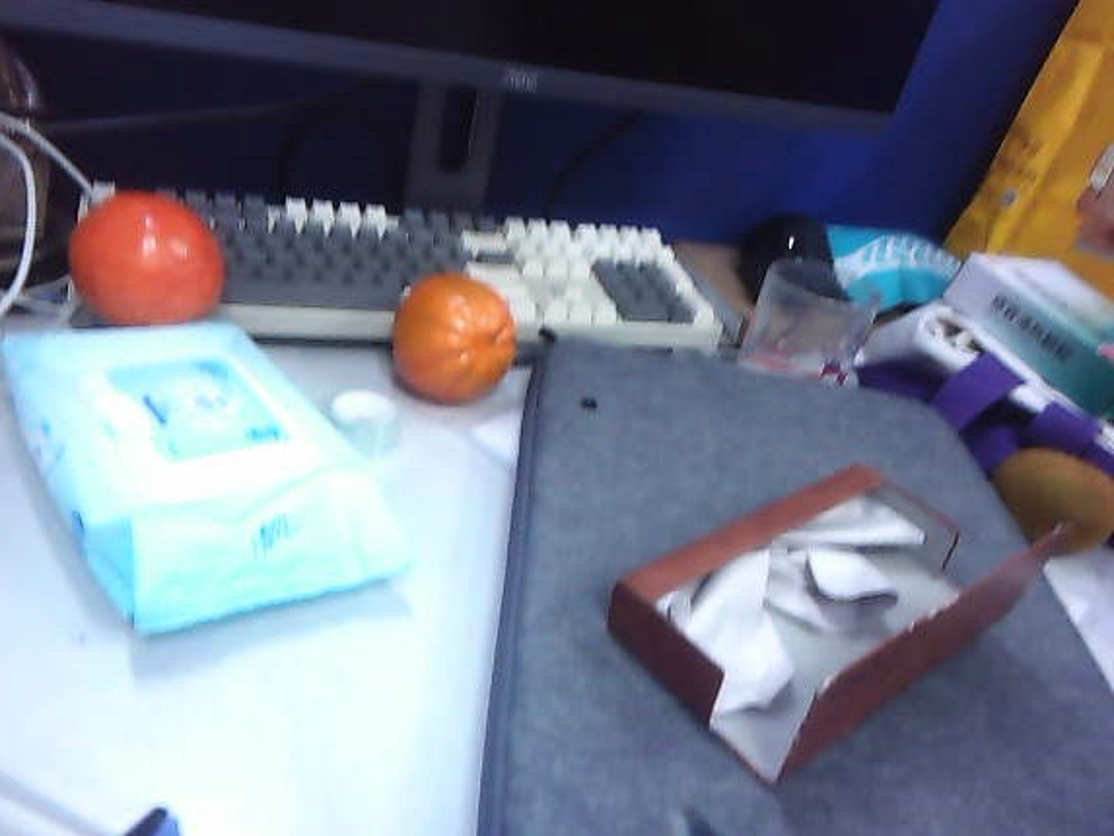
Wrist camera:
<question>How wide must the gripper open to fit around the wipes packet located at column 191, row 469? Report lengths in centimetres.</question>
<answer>Something like 12.4 centimetres.</answer>
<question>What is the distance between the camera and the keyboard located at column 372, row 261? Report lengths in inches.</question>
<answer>It's roughly 23.6 inches from the lens.</answer>
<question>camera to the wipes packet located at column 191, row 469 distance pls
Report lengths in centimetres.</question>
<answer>Around 37.7 centimetres.</answer>
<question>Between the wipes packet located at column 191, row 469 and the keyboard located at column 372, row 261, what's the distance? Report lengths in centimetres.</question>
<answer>Approximately 26.7 centimetres.</answer>
